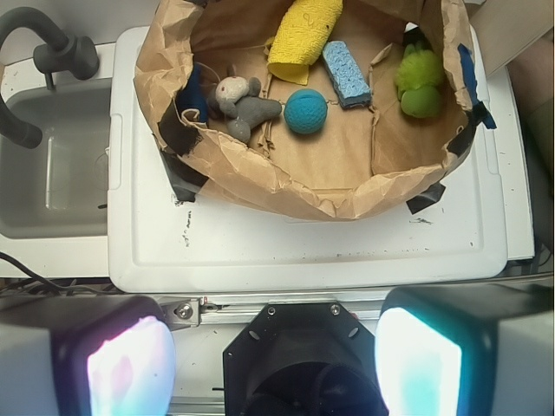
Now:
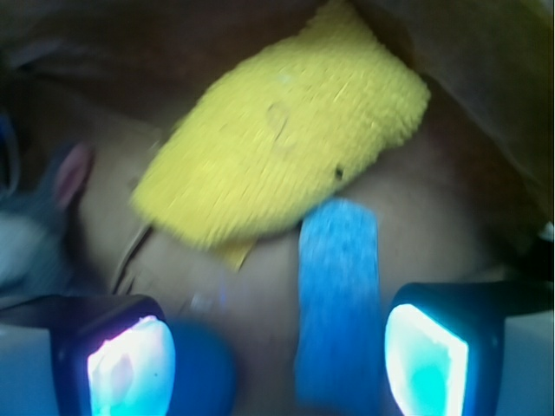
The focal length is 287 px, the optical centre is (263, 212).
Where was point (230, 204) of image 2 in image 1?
[302, 46]
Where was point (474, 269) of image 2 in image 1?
[388, 52]
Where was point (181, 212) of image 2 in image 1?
[289, 55]
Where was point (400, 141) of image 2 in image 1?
[340, 13]
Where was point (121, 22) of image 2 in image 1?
[236, 14]
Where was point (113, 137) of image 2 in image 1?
[241, 59]
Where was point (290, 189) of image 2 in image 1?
[316, 36]
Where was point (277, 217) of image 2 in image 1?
[316, 48]
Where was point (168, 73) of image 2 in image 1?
[252, 30]
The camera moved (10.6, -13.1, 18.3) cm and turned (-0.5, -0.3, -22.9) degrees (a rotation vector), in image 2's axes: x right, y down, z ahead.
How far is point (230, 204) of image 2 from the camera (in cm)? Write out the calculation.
In image 1: (302, 46)
Lens distortion: small
With the camera's turn undone = (302, 46) rotated by (0.5, 0.3, 22.9) degrees = (366, 71)
Parallax in x = 366 - 230 = 136 px
Pixels from centre = 366 - 263 = 103 px
Depth = (focal length * move right - pixels from centre * move ahead) / parallax = (287 * 10.6 - 103 * 18.3) / 136 = (3042.2 - 1884.9) / 136 = 1157.3 / 136 = 8.5 cm
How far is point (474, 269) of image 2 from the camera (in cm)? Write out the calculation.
In image 1: (388, 52)
Lens distortion: too large to triangulate
Depth by eye: about 11.0 cm
